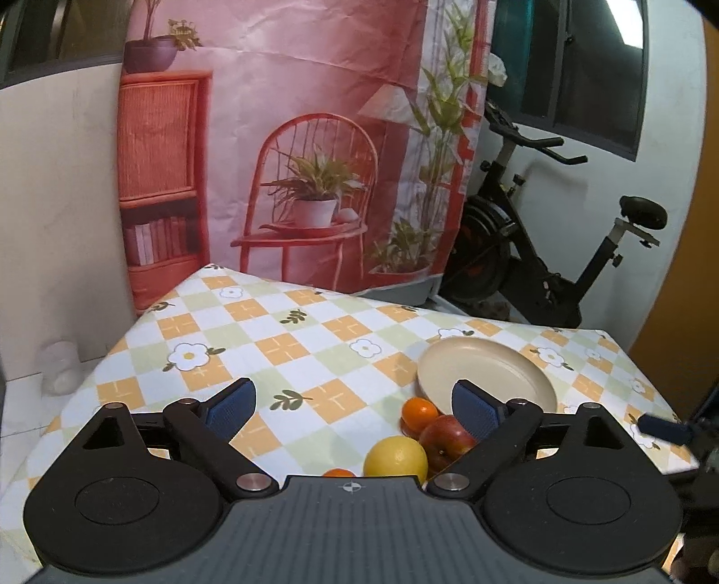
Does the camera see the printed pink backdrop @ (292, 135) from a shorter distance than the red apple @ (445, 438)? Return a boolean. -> false
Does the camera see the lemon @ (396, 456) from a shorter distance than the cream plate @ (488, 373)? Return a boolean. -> true
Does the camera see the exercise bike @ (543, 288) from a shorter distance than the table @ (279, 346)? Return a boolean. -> false
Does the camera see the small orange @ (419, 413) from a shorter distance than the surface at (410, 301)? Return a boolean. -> true
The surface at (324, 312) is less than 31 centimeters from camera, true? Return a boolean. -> false
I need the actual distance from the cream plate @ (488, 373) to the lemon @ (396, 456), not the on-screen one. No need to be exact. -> 9 inches
